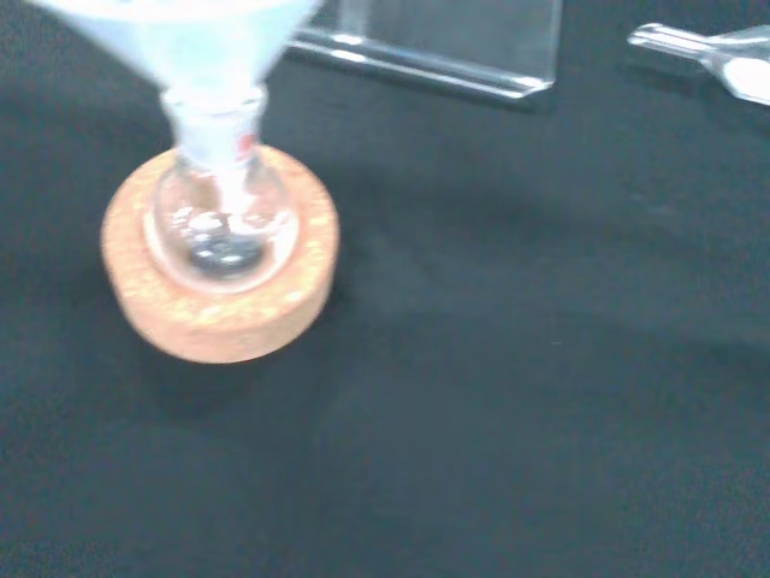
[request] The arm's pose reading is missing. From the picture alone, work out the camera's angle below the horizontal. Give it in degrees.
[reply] 61 degrees.
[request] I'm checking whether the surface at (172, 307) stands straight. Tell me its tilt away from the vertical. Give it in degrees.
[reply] 88 degrees.
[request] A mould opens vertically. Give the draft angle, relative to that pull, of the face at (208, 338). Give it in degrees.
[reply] 3 degrees.
